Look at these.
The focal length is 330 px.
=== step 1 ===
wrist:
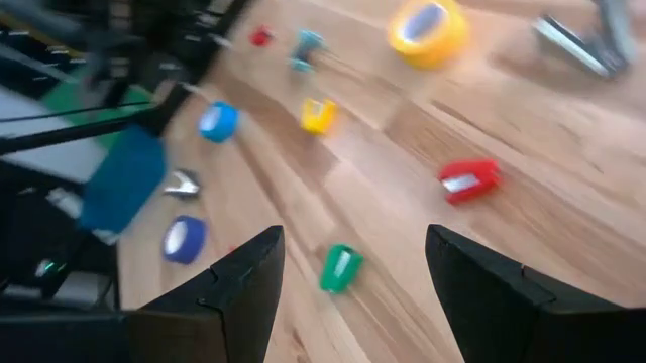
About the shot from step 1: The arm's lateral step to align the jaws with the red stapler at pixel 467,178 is 8.2 cm right.
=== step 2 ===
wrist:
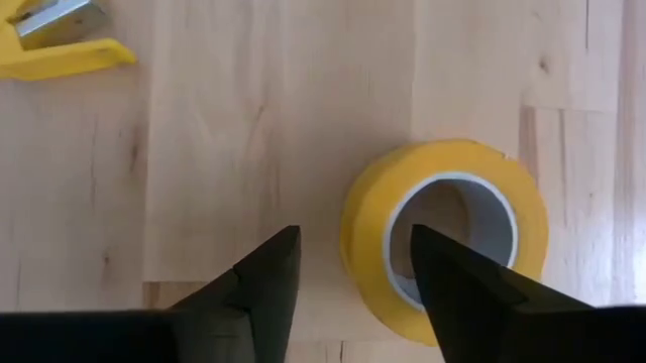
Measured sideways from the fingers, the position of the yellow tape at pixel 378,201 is 0.3 cm right.
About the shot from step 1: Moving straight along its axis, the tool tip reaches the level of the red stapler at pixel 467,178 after 10.9 cm.
